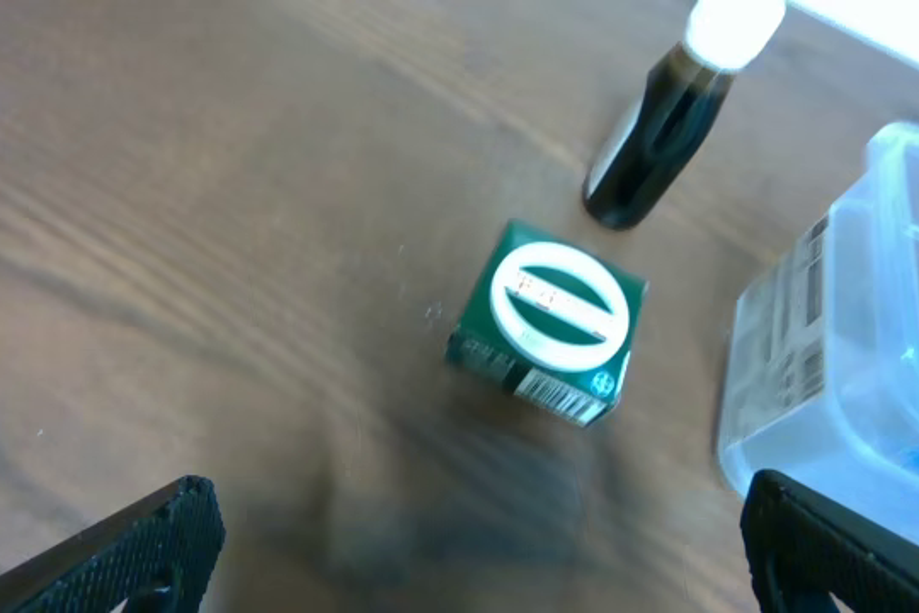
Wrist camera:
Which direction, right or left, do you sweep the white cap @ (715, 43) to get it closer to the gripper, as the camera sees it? left
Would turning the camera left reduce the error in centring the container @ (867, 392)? no
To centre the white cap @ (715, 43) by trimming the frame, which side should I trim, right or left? left
